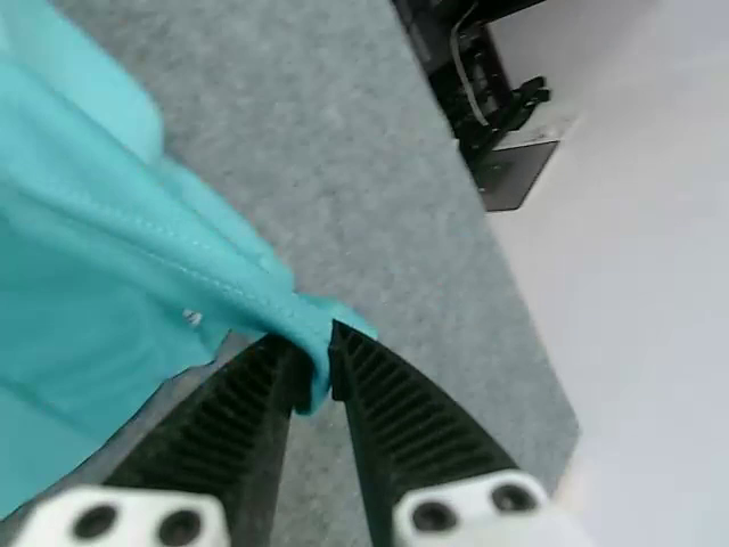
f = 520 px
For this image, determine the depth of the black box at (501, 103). 148.5 cm
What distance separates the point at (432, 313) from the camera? 44.5 cm
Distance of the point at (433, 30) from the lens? 139.7 cm
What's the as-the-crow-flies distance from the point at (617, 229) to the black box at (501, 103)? 69.7 cm
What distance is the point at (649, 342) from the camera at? 70.6 cm
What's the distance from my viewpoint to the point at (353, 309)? 38.4 cm
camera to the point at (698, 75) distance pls 113.5 cm
